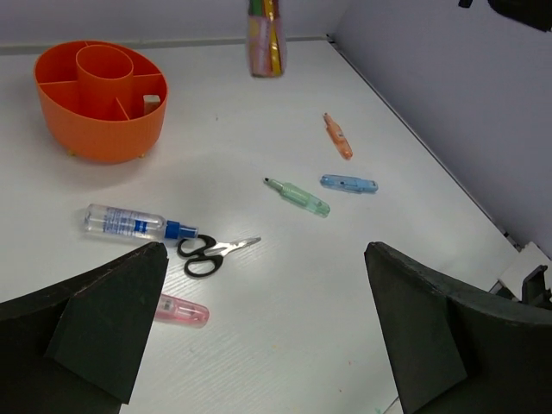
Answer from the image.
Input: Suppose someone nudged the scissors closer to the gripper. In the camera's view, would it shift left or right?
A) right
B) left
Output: A)
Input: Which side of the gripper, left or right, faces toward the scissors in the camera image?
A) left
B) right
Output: A)
